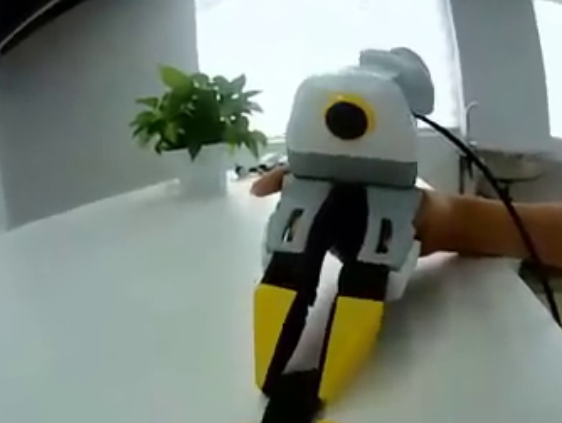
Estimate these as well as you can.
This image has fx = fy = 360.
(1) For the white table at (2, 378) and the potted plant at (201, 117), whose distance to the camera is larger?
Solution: The potted plant
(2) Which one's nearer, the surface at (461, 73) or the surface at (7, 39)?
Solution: The surface at (461, 73)
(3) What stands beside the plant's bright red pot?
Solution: The pot is white, not red.
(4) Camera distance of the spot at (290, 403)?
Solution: 0.12 m
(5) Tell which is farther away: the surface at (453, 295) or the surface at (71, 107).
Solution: The surface at (71, 107)
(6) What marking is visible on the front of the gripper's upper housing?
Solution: A black circle with a yellow ring
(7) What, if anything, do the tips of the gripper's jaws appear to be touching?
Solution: The tips appear to be touching a black object near the bottom edge of the photo.
